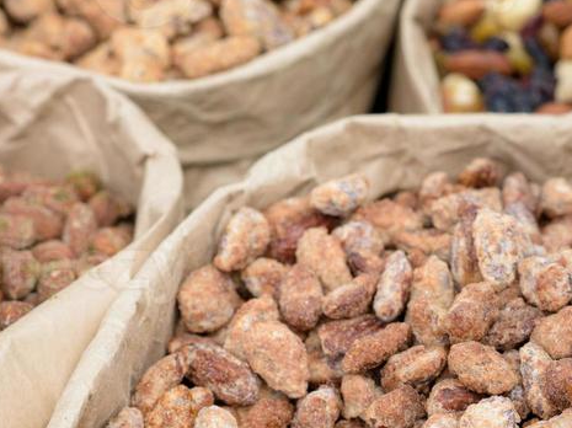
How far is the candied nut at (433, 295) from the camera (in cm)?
66.5
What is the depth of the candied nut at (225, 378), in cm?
65.7
